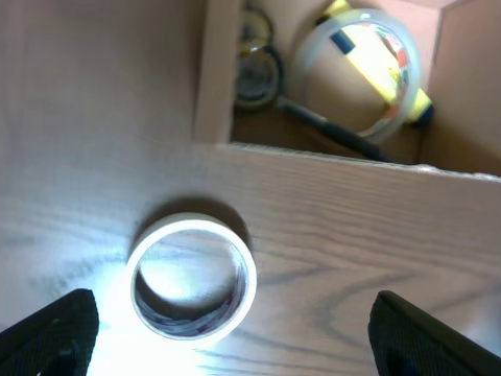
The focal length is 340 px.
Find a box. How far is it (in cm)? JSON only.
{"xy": [486, 40], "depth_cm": 22.6}
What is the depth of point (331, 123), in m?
0.23
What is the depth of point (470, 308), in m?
0.32
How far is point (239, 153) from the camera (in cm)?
24.8
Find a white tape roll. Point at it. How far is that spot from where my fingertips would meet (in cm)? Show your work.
Where the fingertips would meet: at (227, 308), depth ≈ 9.5 cm
White tape roll: at (199, 332), depth ≈ 24.0 cm
Ahead = object depth - fingertip depth = 24.0 - 9.5 = 14.5 cm
Right of the fingertips ≈ -2.1 cm
Down from the fingertips ≈ 6.8 cm
Total distance = √(ahead² + right² + down²) = √(14.5² + (-2.1)² + 6.8²) = 16.2 cm
